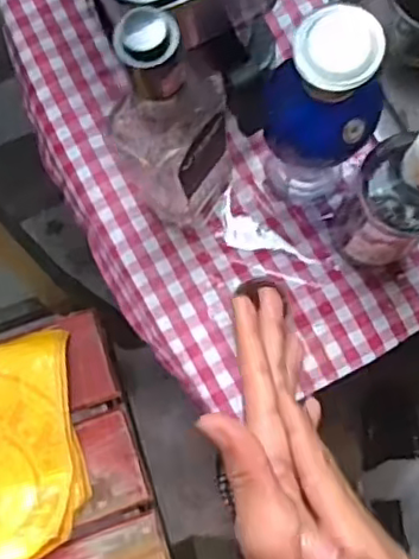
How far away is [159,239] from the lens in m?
0.650

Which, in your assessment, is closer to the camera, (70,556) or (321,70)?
(321,70)

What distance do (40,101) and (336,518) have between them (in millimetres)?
489

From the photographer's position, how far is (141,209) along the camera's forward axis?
0.651 meters

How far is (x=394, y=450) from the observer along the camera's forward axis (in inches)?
49.00

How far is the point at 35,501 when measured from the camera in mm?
855

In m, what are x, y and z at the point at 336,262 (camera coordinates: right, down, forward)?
(0.113, -0.016, 0.638)

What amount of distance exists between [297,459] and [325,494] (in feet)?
0.067

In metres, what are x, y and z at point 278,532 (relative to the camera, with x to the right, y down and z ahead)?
(0.028, 0.103, 0.308)

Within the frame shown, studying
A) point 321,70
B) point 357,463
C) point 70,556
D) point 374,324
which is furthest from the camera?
point 357,463

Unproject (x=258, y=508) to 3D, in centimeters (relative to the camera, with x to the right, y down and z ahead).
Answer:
(2.0, 9.3, 30.7)

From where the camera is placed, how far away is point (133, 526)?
2.862 feet

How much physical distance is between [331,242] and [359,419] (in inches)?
26.40

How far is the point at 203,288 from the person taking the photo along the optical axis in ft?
2.110

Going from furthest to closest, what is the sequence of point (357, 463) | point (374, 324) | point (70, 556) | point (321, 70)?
1. point (357, 463)
2. point (70, 556)
3. point (374, 324)
4. point (321, 70)

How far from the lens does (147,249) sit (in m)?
0.651

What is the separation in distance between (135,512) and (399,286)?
1.448ft

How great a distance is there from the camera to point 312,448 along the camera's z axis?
34.4cm

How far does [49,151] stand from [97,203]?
0.078 meters

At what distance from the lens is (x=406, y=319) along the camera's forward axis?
0.634 metres

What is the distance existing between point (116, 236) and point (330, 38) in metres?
0.314

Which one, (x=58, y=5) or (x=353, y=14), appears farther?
(x=58, y=5)
